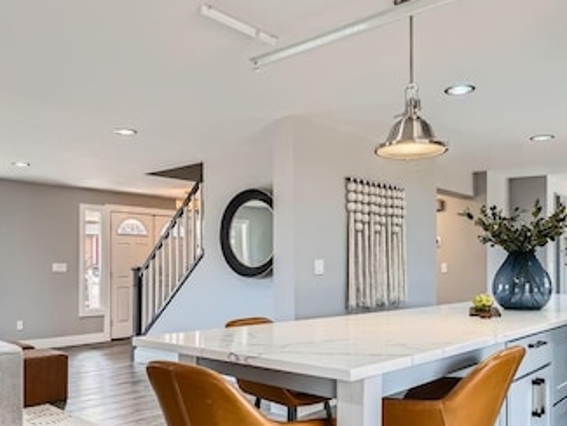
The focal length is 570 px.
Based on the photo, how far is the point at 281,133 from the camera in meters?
4.34

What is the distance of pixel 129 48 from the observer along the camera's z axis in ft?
9.47

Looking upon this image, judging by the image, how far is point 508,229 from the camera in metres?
3.47

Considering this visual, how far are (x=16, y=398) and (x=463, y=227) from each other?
19.7 feet

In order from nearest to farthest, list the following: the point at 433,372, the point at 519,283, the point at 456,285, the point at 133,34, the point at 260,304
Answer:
the point at 433,372 < the point at 133,34 < the point at 519,283 < the point at 260,304 < the point at 456,285

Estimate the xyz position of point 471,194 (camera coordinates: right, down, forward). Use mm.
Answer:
(2315, -210, 7249)

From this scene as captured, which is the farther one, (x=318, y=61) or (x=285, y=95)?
(x=285, y=95)

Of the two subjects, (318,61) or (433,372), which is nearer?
(433,372)

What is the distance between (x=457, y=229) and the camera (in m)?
7.64

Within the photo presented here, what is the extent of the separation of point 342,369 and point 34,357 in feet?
12.3

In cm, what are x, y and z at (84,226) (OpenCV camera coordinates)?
(-284, 19, 803)

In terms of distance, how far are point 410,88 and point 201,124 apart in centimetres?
216

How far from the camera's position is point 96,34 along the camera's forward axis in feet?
8.89

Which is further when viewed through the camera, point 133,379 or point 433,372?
point 133,379

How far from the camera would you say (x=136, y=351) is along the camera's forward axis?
6431 mm

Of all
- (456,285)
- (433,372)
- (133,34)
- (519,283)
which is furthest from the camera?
(456,285)

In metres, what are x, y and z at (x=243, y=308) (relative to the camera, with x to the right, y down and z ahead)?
(-0.37, 0.86, 5.08)

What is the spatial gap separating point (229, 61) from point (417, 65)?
102 cm

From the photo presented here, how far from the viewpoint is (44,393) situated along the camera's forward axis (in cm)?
446

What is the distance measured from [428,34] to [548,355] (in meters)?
1.62

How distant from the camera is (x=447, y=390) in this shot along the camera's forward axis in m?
2.33

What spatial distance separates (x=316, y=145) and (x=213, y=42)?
5.84 ft

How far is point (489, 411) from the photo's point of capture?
77.0 inches
